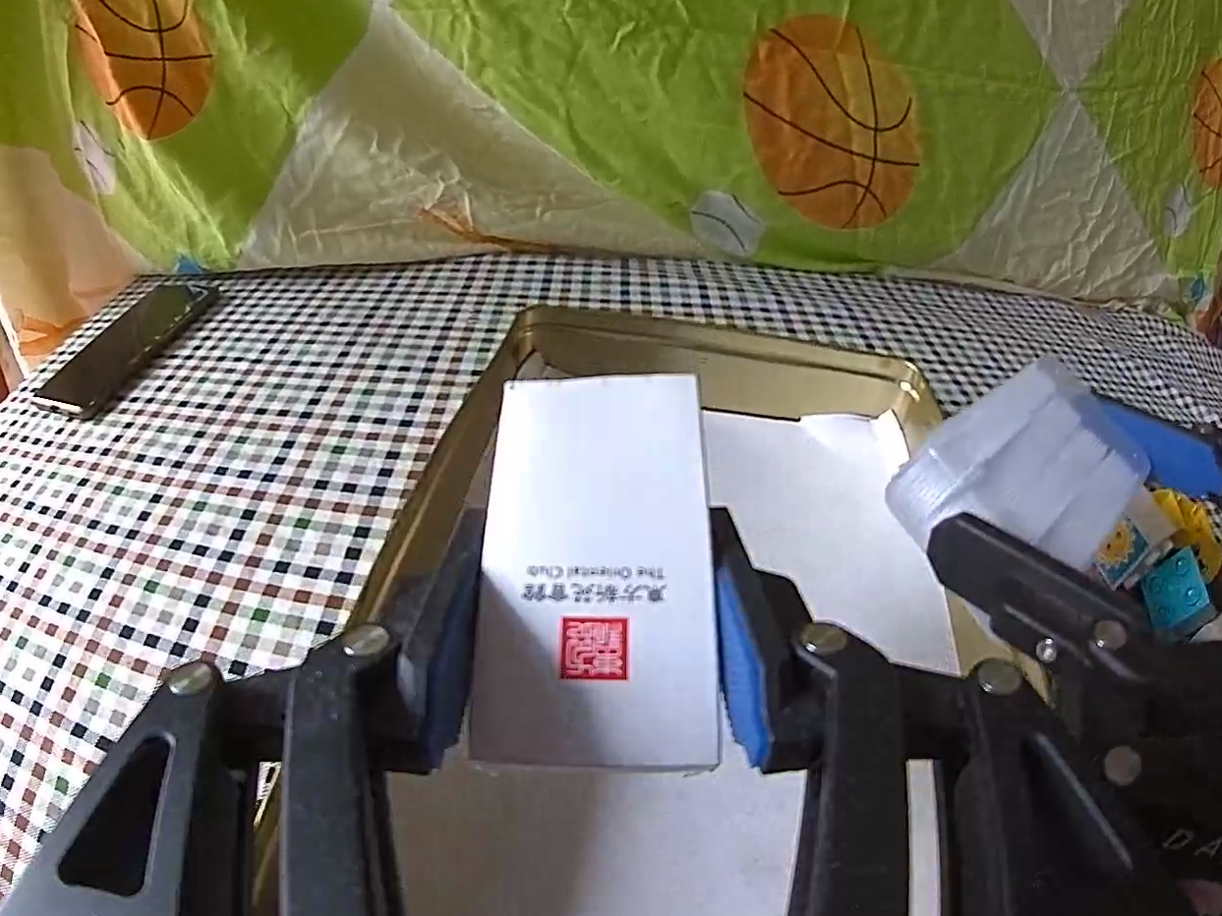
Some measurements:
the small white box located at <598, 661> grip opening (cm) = 3.9
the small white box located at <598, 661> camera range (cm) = 8.7
